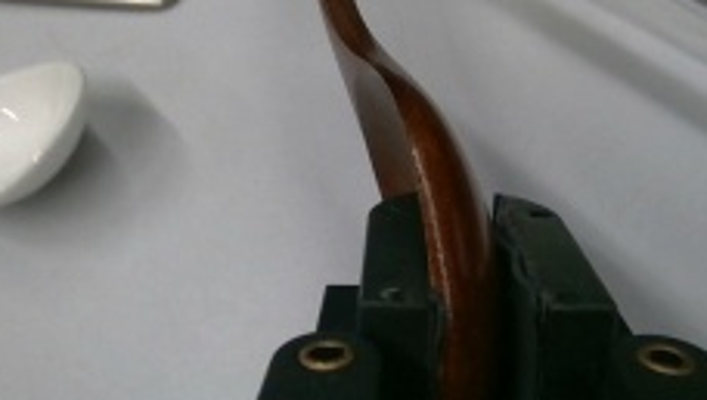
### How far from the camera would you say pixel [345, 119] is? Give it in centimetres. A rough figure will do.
16

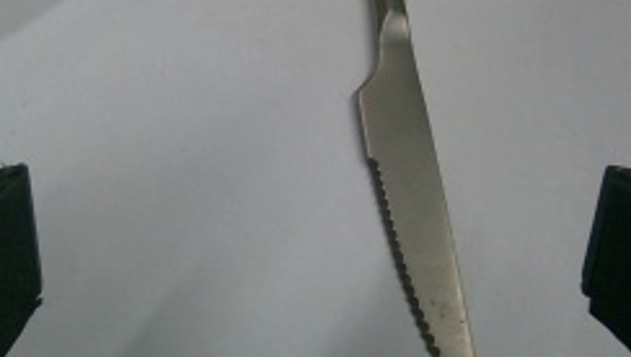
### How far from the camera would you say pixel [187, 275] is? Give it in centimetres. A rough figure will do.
13

